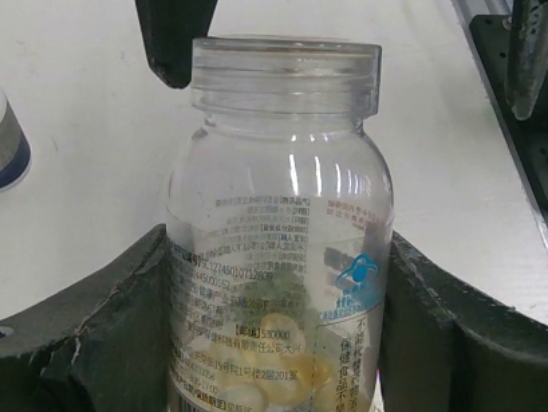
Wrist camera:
the point at (350, 293) z-depth - 103 millimeters
the point at (382, 215) z-depth - 107 millimeters
the point at (105, 59) z-depth - 397 millimeters
the point at (129, 385) z-depth - 95 millimeters
the point at (3, 39) z-depth - 390 millimeters
the point at (67, 277) z-depth - 324 millimeters
the point at (32, 160) depth (from camera) - 353 millimeters
the point at (67, 277)–the point at (350, 293) distance - 263 millimeters
